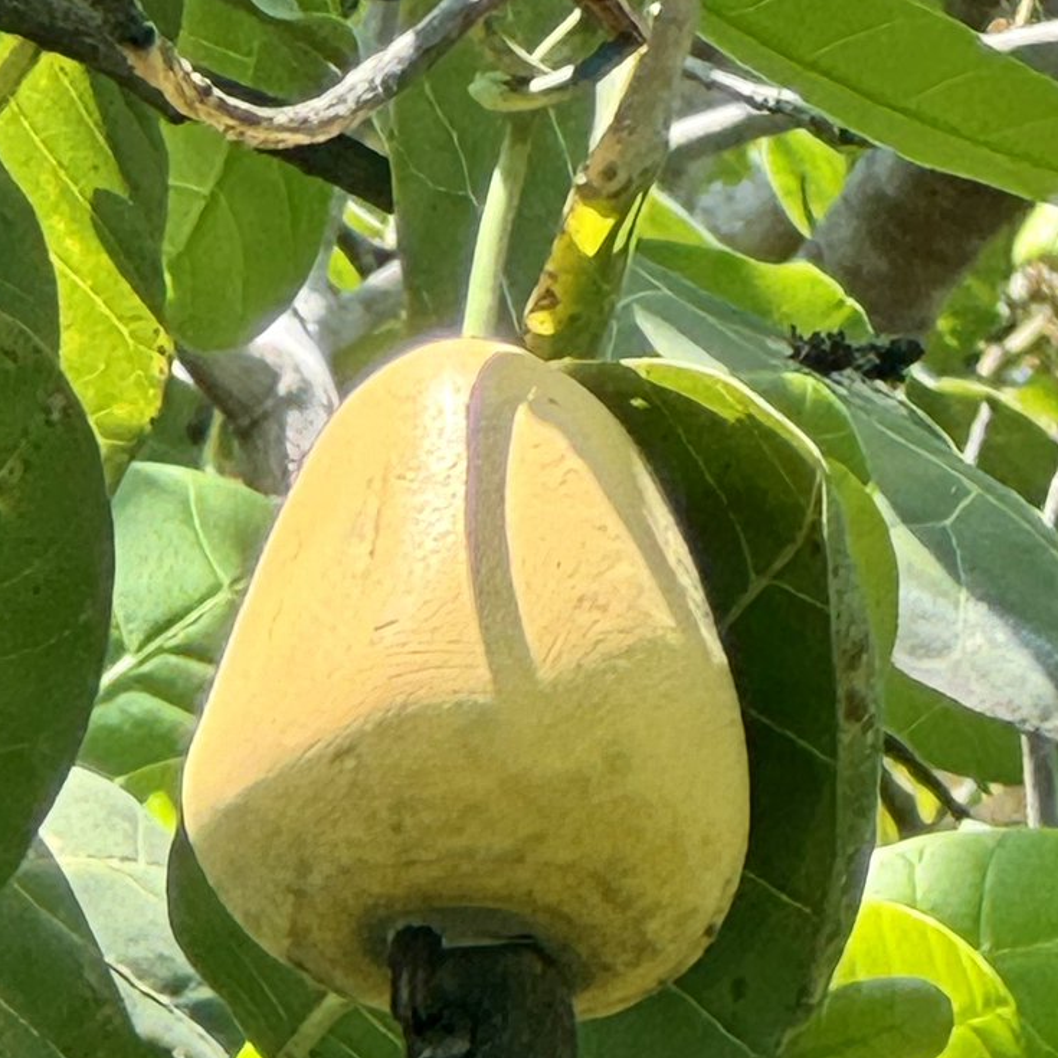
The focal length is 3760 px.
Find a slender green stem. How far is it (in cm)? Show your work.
Location: (497, 226)
Endpoints: (475, 334), (520, 114)
Size in pixels = √((520 - 475)² + (334 - 114)²) = 225 px
Physical size ≈ 2.8 cm
Distance from the camera = focal length · physical size / size in pixels = 3760 · 2.8 / 225 = 46.8 cm
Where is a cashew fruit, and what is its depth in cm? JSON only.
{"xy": [474, 698], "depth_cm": 39.5}
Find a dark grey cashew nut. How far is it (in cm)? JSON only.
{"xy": [482, 1054], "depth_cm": 41.2}
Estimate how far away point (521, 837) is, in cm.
39.6
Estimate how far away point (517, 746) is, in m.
0.395
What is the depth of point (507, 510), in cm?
41.1
